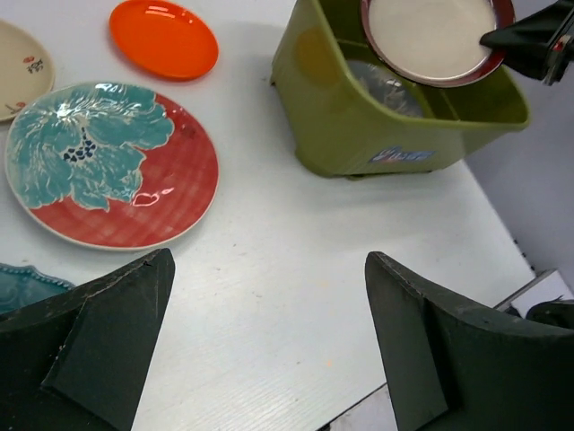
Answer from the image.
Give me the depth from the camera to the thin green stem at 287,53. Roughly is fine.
The camera can't see the thin green stem from here.
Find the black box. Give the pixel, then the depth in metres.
There isn't a black box in this view.
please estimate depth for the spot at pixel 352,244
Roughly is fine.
Estimated at 0.50 m.
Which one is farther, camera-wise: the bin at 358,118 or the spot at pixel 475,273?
The spot at pixel 475,273, by depth.
